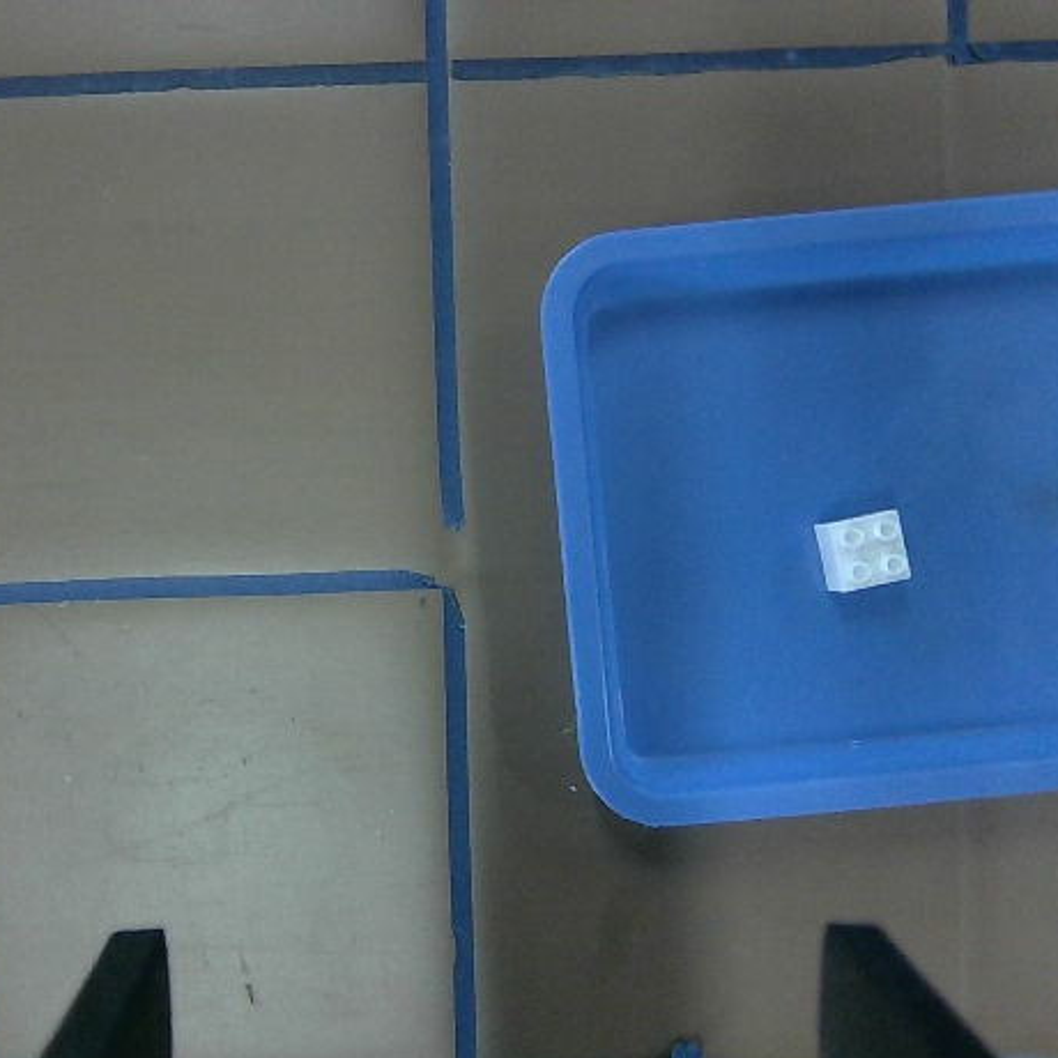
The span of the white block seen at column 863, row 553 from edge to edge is 0.035 m.
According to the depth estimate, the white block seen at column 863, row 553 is 0.486 m from the camera.
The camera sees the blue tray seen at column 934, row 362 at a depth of 0.504 m.
